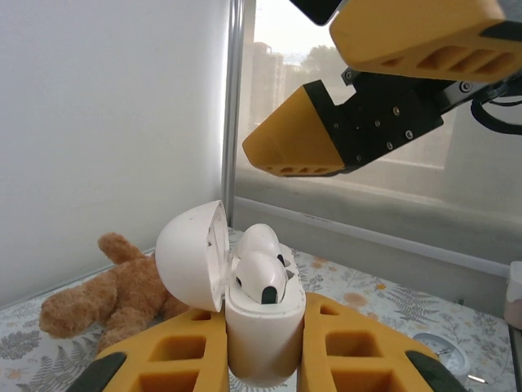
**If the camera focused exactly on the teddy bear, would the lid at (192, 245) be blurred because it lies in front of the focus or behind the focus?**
In front of the focus.

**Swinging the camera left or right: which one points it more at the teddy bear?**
Left.

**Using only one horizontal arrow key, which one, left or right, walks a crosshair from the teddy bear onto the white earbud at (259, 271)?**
Right.

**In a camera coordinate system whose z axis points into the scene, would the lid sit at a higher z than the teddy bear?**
No.

